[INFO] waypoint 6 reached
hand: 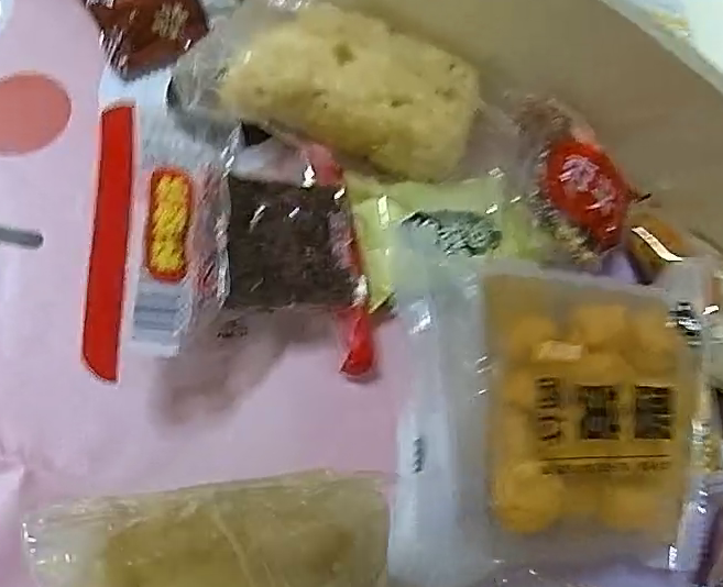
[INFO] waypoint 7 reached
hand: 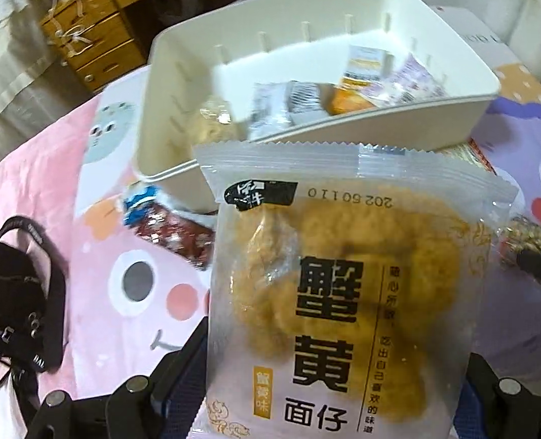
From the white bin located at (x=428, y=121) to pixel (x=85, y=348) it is 39.9 centimetres.
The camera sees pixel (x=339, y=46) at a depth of 36.8 centimetres.
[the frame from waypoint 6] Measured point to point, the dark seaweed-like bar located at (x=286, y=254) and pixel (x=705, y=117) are 15.2 centimetres apart.
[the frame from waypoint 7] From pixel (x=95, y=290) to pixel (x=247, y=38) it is 35.7 centimetres.
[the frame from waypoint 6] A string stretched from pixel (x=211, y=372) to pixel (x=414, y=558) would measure 8.8 centimetres.
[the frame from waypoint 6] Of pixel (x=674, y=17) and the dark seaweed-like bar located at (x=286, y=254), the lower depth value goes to the dark seaweed-like bar located at (x=286, y=254).
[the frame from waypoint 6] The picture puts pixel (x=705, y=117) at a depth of 20.9 centimetres.
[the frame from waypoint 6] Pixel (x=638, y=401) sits 19.4 centimetres from the camera.
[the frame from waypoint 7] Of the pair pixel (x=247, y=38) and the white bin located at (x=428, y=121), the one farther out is pixel (x=247, y=38).
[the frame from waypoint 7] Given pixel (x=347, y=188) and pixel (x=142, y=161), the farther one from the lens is pixel (x=142, y=161).
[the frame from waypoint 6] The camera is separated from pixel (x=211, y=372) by 20.1 centimetres.
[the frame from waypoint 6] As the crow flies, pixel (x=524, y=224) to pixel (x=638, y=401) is 6.6 centimetres.
